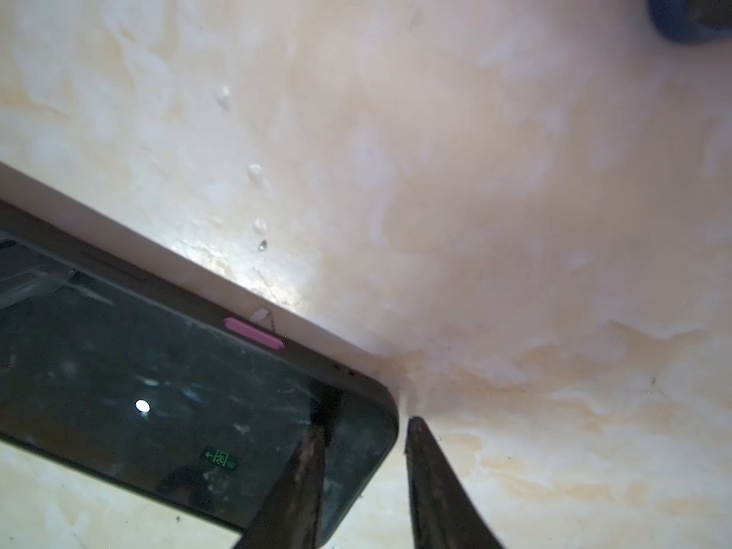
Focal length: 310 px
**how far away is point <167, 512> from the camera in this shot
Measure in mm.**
The estimated depth of point <167, 512> from the camera is 127 mm.

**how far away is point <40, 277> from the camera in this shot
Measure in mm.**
The estimated depth of point <40, 277> from the camera is 80 mm.

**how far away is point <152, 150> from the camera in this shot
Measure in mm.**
The estimated depth of point <152, 150> from the camera is 79 mm.

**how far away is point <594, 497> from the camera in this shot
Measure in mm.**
The estimated depth of point <594, 497> from the camera is 113 mm.

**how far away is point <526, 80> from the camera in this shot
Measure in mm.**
The estimated depth of point <526, 80> from the camera is 70 mm.

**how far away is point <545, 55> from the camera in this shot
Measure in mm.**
The estimated depth of point <545, 55> from the camera is 68 mm.

